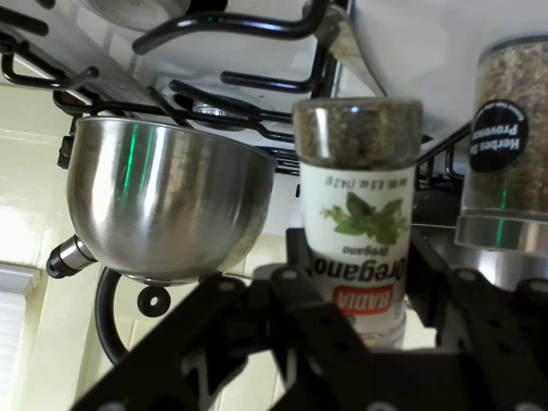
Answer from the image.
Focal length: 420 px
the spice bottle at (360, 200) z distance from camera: 5 inches.
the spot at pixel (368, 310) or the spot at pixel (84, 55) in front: The spot at pixel (368, 310).
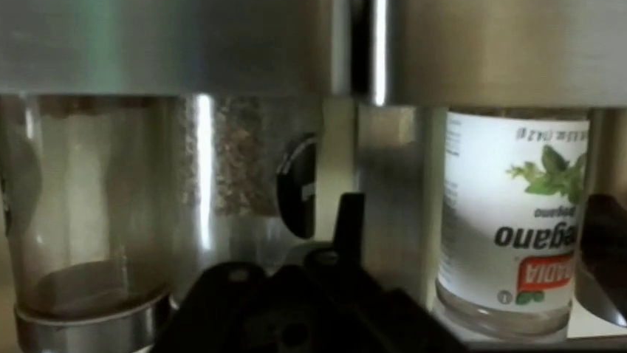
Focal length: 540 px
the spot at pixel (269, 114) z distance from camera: 6 inches.
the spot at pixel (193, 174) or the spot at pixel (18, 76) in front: The spot at pixel (18, 76).
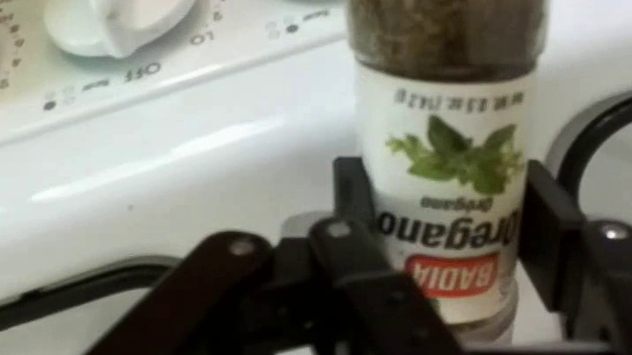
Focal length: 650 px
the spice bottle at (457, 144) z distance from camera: 5 inches.
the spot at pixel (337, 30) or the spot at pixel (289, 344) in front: The spot at pixel (289, 344).
